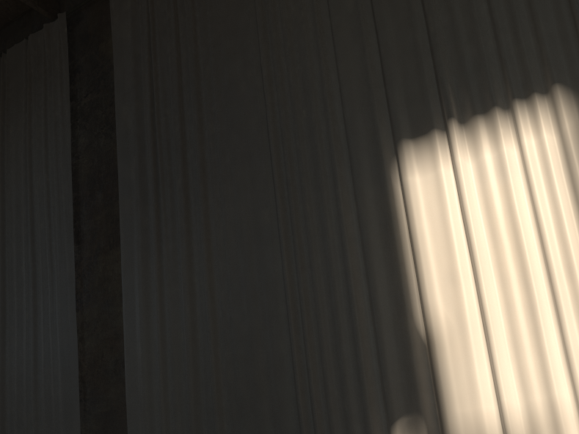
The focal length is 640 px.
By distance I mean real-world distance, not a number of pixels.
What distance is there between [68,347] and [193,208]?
275cm

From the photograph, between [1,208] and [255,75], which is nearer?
[255,75]

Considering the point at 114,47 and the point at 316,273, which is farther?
the point at 114,47

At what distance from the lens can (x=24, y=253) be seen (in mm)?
10004

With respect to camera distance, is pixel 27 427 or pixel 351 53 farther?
pixel 27 427

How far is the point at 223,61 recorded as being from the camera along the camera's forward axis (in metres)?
8.79

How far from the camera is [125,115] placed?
9.57 m

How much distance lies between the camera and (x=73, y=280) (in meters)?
9.34

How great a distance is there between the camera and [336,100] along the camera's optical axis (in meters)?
7.70

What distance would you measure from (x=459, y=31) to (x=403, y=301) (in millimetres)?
2891

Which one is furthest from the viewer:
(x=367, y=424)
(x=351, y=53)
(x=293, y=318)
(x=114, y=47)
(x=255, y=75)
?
(x=114, y=47)

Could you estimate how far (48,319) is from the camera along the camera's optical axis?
9391 millimetres

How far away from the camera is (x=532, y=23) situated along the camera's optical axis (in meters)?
6.63

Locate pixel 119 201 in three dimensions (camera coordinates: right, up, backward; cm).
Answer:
(-236, 19, -918)

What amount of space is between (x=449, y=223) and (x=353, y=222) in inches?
44.4

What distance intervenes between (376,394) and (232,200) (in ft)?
9.98

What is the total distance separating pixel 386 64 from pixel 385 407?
373 centimetres

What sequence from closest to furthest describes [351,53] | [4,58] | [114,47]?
[351,53] < [114,47] < [4,58]

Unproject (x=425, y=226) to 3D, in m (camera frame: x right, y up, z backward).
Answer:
(1.40, -0.10, -6.61)

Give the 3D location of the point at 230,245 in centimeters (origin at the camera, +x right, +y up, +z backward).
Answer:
(-72, -36, -790)

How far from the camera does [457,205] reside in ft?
21.4

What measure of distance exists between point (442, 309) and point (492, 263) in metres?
0.65

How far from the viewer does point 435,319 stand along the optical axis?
6.24m
